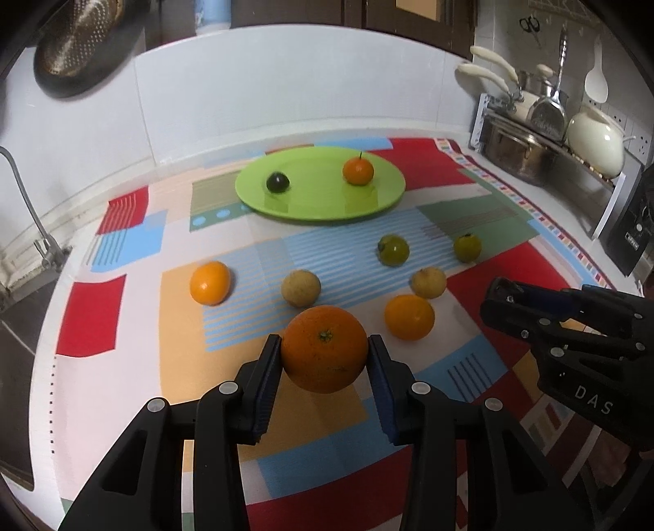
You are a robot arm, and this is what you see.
is the surface at (x=296, y=239) more distant from the lens than the surface at (x=168, y=462)
(yes/no) yes
is the surface at (x=323, y=168) more distant from the lens than the surface at (x=144, y=339)
(yes/no) yes
is the surface at (x=306, y=278) more distant from the lens than the surface at (x=156, y=277)
(yes/no) no
Please estimate how far the surface at (x=306, y=278) lies from the surface at (x=168, y=462). In inches, please. Reply in plain English. It comes to 6 inches.
How far does the camera sit from the surface at (x=167, y=228)? In inches, please. Reply in plain English. Roughly 10 inches from the viewpoint.
